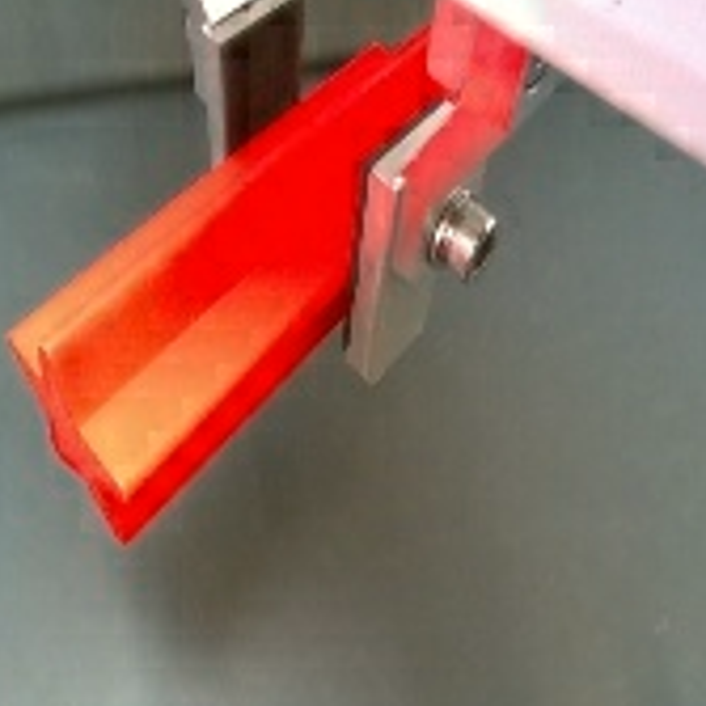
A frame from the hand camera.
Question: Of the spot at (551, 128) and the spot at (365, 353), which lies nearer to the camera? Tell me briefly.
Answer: The spot at (365, 353) is closest.

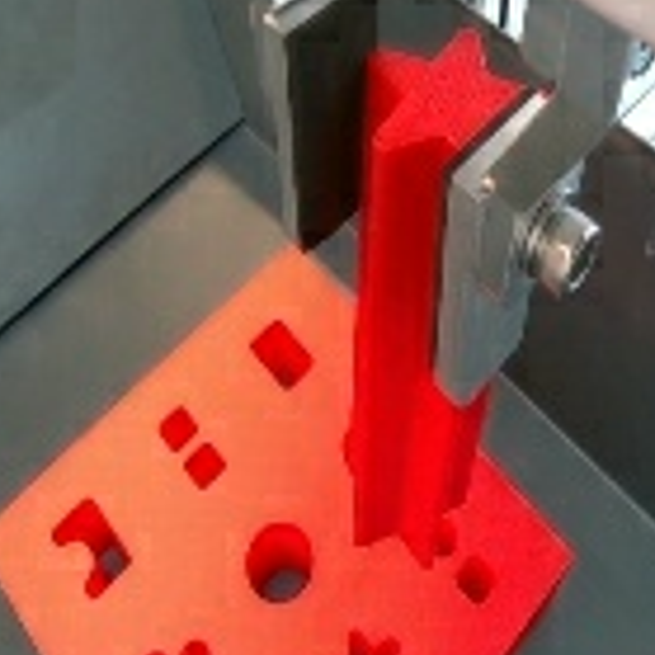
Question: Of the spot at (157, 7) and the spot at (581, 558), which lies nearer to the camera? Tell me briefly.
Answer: The spot at (581, 558) is closest.

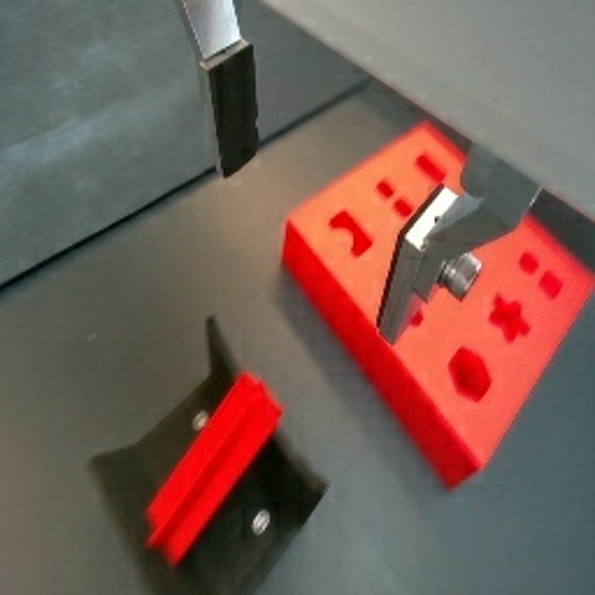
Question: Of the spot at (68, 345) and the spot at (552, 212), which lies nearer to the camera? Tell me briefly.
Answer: The spot at (68, 345) is closest.

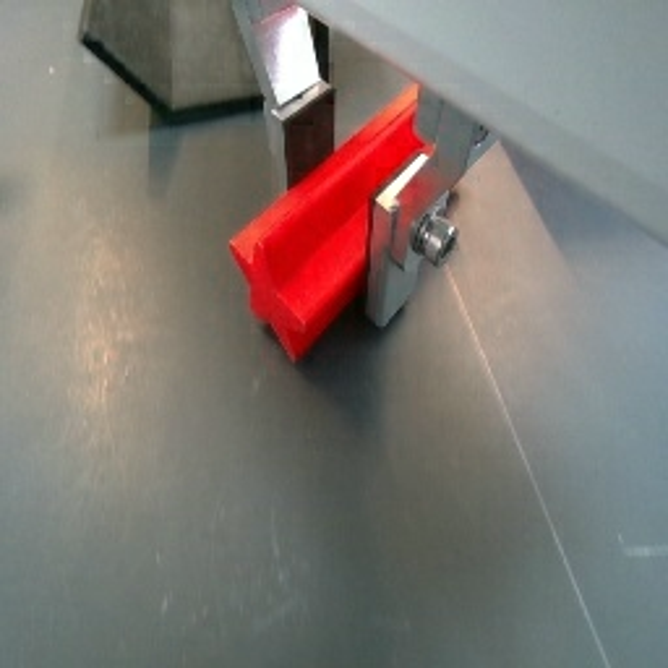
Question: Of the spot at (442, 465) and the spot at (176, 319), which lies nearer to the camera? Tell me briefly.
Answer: The spot at (442, 465) is closest.

